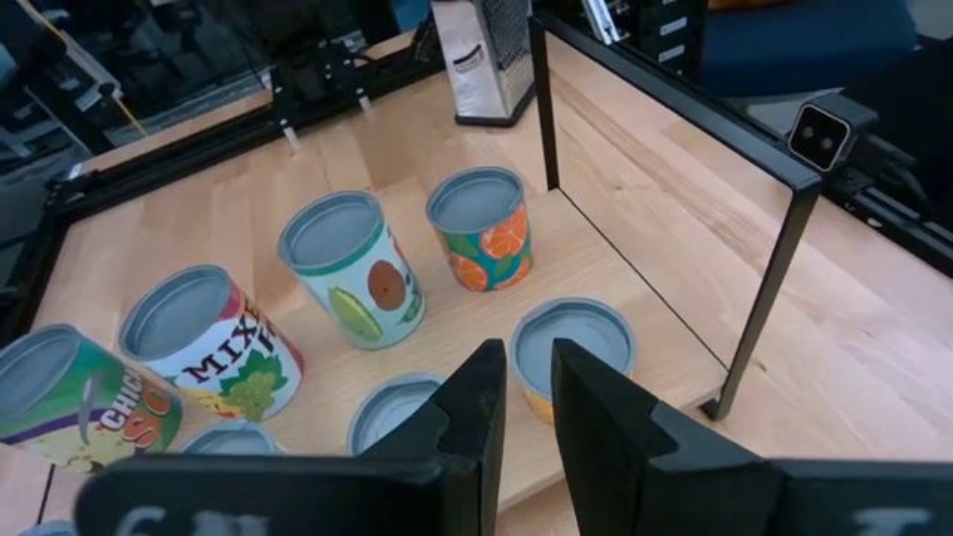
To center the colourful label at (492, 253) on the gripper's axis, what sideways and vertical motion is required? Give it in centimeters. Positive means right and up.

-0.4, -3.7

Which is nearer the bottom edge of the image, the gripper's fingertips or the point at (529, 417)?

the point at (529, 417)

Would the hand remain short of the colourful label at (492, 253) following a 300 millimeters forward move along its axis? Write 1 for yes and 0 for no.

0

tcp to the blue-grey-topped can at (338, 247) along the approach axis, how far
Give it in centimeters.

17.0

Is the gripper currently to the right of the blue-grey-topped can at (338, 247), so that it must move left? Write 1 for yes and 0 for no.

1

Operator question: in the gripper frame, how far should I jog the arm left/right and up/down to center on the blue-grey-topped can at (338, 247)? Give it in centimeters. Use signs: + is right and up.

-9.3, -2.6

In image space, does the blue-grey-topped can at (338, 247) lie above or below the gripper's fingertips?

above

